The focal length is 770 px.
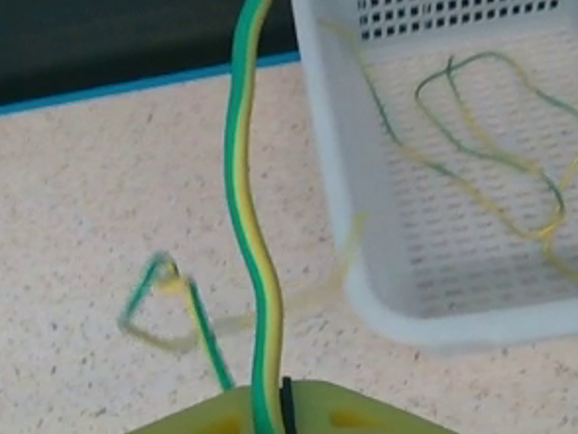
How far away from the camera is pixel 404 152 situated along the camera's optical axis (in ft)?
1.85

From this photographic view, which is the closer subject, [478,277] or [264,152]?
[478,277]

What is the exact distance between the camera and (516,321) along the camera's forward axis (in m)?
0.37

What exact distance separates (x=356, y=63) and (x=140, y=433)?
0.56 metres

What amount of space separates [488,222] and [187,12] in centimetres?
29.7

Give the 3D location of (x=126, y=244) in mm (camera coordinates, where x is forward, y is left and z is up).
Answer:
(556, 117, -19)

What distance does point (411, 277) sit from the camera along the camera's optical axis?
502 mm

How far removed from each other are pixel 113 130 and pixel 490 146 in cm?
29.9

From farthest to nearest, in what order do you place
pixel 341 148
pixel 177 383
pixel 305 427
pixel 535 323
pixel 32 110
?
1. pixel 32 110
2. pixel 177 383
3. pixel 341 148
4. pixel 535 323
5. pixel 305 427

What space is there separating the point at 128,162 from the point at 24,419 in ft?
0.68

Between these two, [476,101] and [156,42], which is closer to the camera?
[476,101]

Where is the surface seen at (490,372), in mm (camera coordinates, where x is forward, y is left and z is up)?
(466, -118, -90)

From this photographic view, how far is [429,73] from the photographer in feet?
2.00

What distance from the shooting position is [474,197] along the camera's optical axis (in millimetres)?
533

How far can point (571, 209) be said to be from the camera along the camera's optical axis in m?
0.52

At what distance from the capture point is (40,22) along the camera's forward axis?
615 millimetres

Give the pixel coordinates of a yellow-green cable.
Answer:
(238, 169)

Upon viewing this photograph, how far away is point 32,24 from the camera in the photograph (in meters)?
0.62
